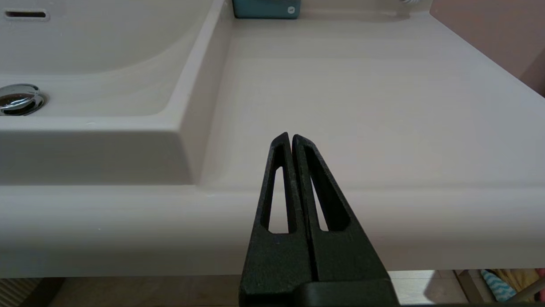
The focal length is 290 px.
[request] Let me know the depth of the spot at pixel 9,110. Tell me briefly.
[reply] Its depth is about 15.0 inches.
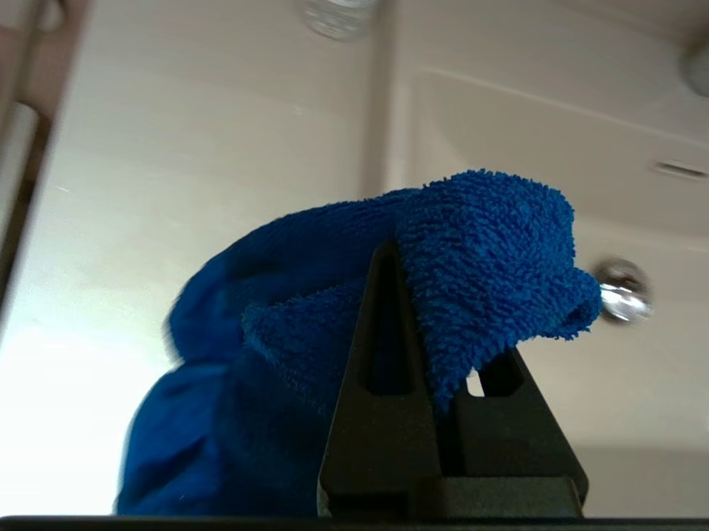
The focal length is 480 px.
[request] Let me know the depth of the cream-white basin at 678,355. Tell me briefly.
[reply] Its depth is about 19.3 inches.
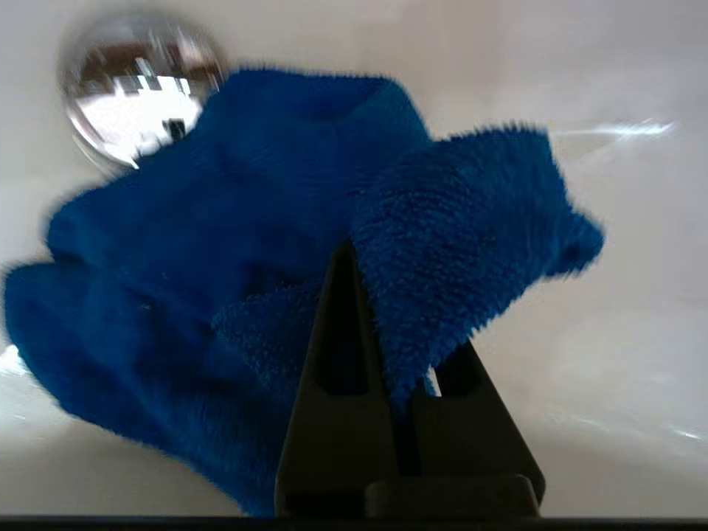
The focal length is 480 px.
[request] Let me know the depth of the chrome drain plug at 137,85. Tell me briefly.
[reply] Its depth is about 8.3 inches.
